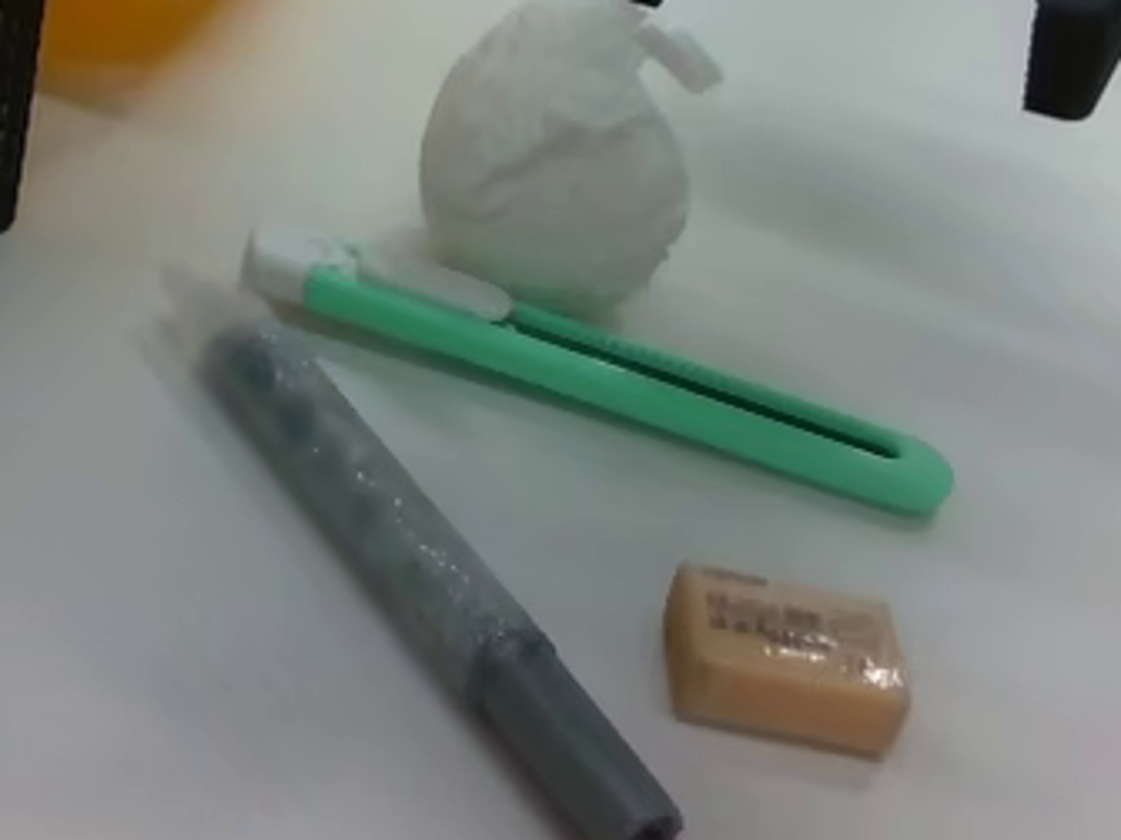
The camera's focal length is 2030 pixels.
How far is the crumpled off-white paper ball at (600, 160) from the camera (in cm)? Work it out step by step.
Actual span ~ 4.8 cm
Endpoints: (440, 96), (688, 196)
Span in pixels = sqrt((688 - 440)**2 + (196 - 96)**2) = 267 px
Depth = focal length * actual span / span in pixels = 2030 * 4.8 / 267 = 36.5 cm
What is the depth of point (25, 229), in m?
0.37
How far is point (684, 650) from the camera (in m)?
0.30
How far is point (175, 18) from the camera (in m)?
0.46
